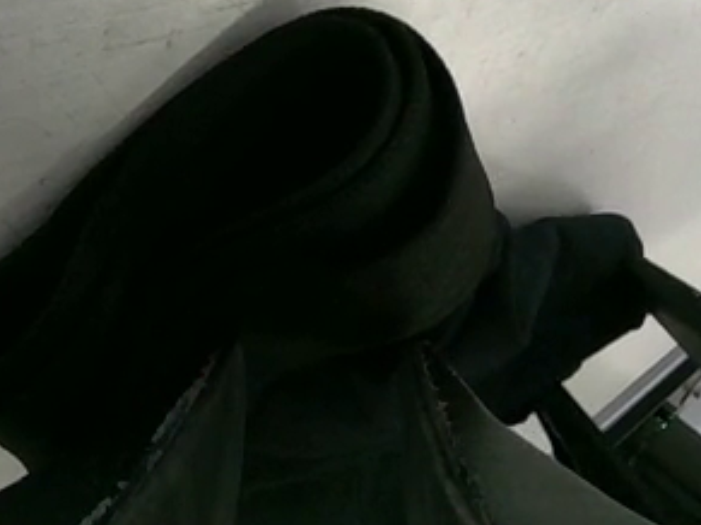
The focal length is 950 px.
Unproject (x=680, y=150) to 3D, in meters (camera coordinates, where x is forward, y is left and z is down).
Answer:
(0.315, -0.110, -0.037)

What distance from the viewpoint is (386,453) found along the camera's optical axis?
195 millimetres

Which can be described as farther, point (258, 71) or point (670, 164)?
point (670, 164)

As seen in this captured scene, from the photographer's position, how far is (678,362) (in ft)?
1.847

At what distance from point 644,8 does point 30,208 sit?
0.160 meters

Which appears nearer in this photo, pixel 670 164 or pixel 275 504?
pixel 275 504

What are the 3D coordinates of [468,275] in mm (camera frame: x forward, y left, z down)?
(163, -20, 2)

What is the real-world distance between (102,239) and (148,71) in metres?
0.023

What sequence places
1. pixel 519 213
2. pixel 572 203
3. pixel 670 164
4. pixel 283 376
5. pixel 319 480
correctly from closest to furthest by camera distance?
pixel 283 376 < pixel 319 480 < pixel 519 213 < pixel 572 203 < pixel 670 164

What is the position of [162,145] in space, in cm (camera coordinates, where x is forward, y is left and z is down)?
(12.5, 2.5, -1.5)

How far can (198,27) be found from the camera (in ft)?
0.403

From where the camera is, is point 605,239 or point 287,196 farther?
point 605,239

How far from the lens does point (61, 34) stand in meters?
0.108

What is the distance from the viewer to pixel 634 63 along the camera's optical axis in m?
0.240

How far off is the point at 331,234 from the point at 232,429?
3.1cm

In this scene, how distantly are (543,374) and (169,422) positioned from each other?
0.160 m

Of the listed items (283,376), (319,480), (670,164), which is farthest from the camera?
(670,164)

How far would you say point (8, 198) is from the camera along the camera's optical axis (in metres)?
0.117

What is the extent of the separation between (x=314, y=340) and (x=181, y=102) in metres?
0.044

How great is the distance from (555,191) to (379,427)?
103mm

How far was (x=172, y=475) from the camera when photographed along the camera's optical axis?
0.306 ft

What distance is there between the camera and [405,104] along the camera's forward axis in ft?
0.458

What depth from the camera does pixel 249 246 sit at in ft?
0.444
